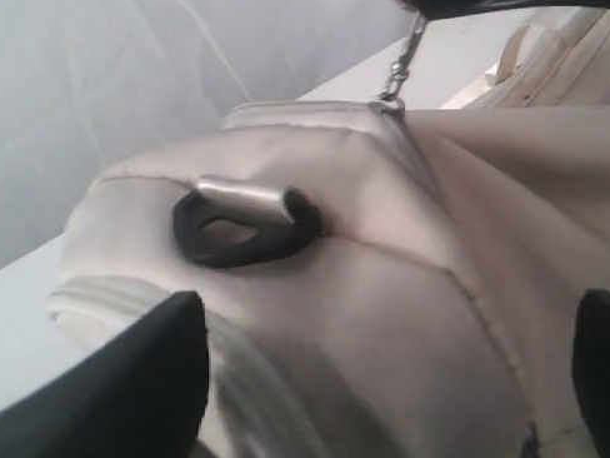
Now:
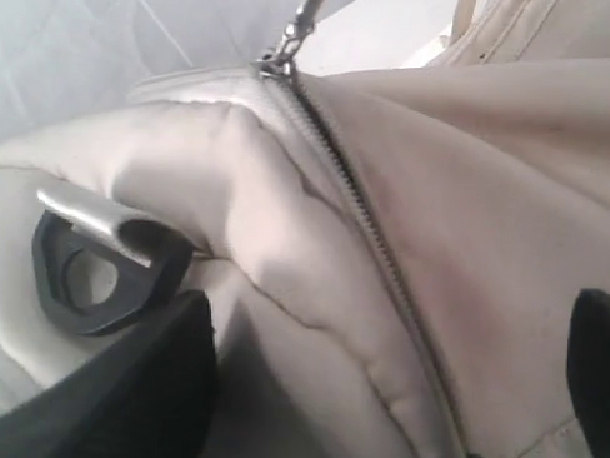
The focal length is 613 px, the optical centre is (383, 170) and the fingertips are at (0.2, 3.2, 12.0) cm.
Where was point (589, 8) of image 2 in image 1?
out of view
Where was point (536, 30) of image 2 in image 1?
[578, 74]
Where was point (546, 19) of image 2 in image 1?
[588, 65]
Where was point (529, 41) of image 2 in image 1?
[571, 84]
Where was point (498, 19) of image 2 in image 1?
[543, 63]
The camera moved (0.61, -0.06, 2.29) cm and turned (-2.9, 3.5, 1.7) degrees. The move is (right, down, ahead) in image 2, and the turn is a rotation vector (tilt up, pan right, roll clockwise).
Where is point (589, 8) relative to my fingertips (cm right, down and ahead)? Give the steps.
Same point in image 1: out of view, so can't triangulate
Depth by eye ≈ 25.2 cm
Right of the camera = (x - centre x) × depth / focal length = (589 - 383) × 25.2 / 613 = 8.5 cm
Down from the camera = (y - centre y) × depth / focal length = (8 - 170) × 25.2 / 613 = -6.7 cm
From the fingertips = (right, down, depth) - fingertips = (8.5, -6.7, 25.2) - (0.2, 3.2, 12.0) = (8.3, -9.9, 13.2) cm
Between the fingers? no
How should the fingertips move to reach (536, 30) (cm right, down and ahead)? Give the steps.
Same point in image 1: (578, 74)
Lens distortion: small
Without the rotation = (578, 74) rotated by (2.9, -3.5, -1.7) degrees = (536, 39)
Shift in y = 39 - 30 = 9 px, too small to triangulate
Depth by eye ≈ 26.5 cm
Right of the camera = (x - centre x) × depth / focal length = (536 - 383) × 26.5 / 613 = 6.6 cm
Down from the camera = (y - centre y) × depth / focal length = (30 - 170) × 26.5 / 613 = -6.1 cm
From the fingertips = (right, down, depth) - fingertips = (6.6, -6.1, 26.5) - (0.2, 3.2, 12.0) = (6.4, -9.3, 14.5) cm
Between the fingers? no
